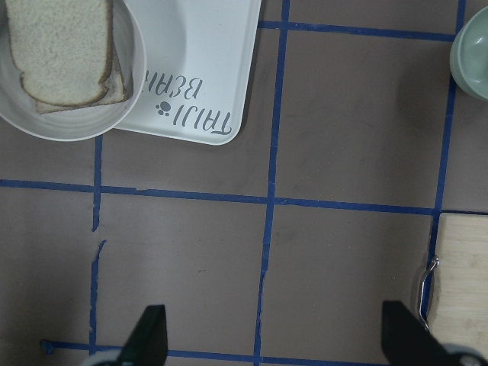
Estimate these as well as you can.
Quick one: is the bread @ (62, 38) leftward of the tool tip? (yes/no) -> Yes.
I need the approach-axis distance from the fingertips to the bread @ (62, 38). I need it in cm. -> 28 cm.
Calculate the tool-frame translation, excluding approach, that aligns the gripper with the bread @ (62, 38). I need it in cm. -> 23 cm left / 20 cm up.
